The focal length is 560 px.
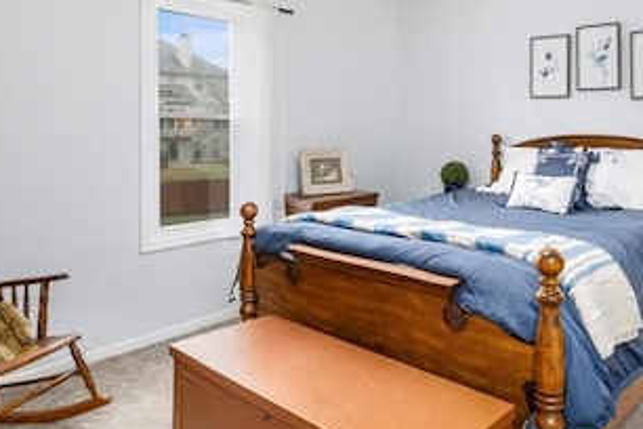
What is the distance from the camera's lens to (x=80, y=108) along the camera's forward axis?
3336 millimetres

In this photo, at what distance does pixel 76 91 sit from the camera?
10.8 ft

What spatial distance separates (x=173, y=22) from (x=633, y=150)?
10.2 ft

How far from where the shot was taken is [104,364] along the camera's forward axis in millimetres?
3491

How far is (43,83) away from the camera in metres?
3.19

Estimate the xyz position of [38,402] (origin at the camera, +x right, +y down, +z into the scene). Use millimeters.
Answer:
(-1258, 831, 3073)

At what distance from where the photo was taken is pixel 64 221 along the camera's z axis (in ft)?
11.0

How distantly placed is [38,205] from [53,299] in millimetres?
506

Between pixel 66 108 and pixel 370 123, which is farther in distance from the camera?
pixel 370 123

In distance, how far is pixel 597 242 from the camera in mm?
2288

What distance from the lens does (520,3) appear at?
13.2 feet

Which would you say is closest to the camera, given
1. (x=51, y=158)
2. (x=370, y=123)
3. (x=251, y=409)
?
(x=251, y=409)

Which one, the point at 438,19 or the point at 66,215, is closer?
the point at 66,215

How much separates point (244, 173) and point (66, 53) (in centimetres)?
132

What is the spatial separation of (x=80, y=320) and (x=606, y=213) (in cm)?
297

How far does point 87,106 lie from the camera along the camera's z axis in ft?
11.0

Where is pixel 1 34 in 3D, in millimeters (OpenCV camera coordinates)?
(-1551, -918, 3029)

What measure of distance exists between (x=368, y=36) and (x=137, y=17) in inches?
76.9

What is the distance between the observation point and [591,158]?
334cm

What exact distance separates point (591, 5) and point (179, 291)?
3403 millimetres

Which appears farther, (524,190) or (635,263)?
(524,190)

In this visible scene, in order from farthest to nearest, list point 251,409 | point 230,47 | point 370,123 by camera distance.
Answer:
point 370,123
point 230,47
point 251,409

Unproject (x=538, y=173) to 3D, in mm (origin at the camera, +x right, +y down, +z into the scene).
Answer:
(1413, -262, 3458)
